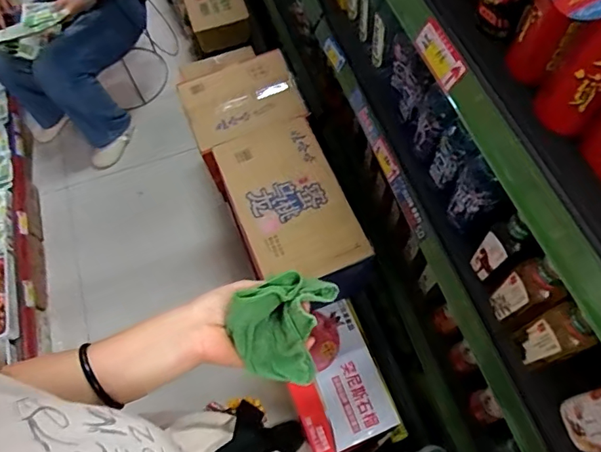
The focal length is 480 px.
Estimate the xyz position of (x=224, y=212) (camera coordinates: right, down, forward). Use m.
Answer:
(-0.268, -0.047, 1.684)

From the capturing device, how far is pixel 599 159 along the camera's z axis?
0.437 metres

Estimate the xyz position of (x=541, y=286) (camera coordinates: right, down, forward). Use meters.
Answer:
(0.311, 0.077, 0.619)

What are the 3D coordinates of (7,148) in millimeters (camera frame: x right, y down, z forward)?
(-1007, -265, 1653)

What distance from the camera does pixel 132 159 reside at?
1797 mm

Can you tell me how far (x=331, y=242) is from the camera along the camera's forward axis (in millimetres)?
969

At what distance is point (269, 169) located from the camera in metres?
1.045

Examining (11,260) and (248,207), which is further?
(11,260)

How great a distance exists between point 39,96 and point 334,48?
1268 millimetres

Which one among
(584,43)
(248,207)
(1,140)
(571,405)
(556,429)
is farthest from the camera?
(1,140)

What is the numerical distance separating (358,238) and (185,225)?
941 millimetres

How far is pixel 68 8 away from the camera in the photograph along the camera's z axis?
54.33 inches

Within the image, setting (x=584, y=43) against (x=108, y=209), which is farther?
(x=108, y=209)

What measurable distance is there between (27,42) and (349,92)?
109.4 centimetres

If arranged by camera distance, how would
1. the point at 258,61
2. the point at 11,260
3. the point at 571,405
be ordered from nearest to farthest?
1. the point at 571,405
2. the point at 258,61
3. the point at 11,260

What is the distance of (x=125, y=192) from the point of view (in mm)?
1770

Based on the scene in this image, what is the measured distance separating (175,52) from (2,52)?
2.056 feet

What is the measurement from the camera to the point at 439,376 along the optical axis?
1.138m

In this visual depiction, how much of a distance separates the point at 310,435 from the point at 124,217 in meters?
1.100

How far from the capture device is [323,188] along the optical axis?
1.013m

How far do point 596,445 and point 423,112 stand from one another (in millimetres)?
516

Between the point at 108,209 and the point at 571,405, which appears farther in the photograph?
the point at 108,209

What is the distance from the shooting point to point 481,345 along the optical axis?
0.886 metres
